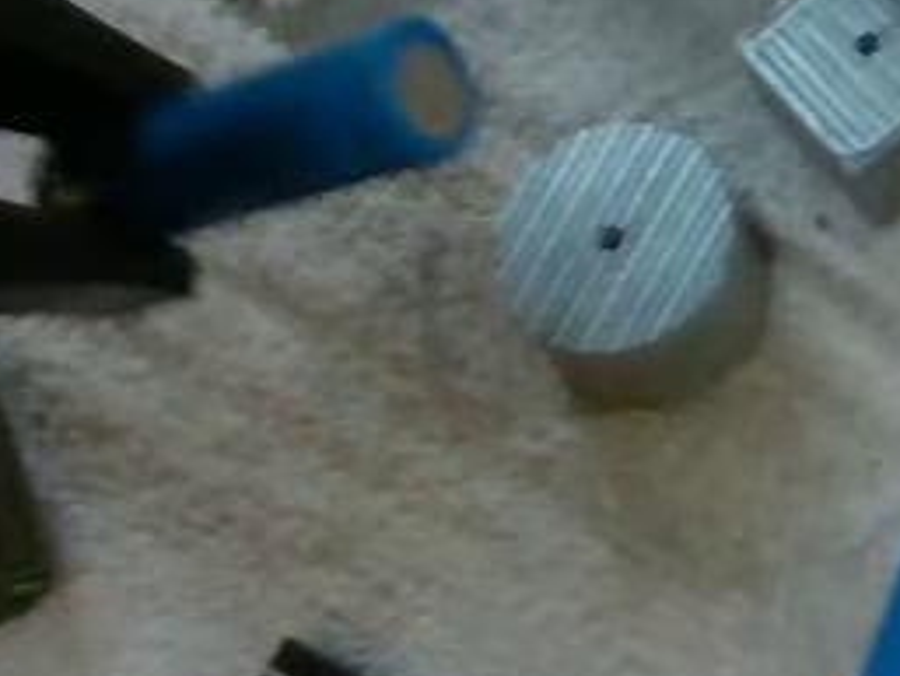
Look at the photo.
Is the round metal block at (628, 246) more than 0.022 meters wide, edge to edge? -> yes
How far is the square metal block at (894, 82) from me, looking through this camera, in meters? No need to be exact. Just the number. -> 0.41
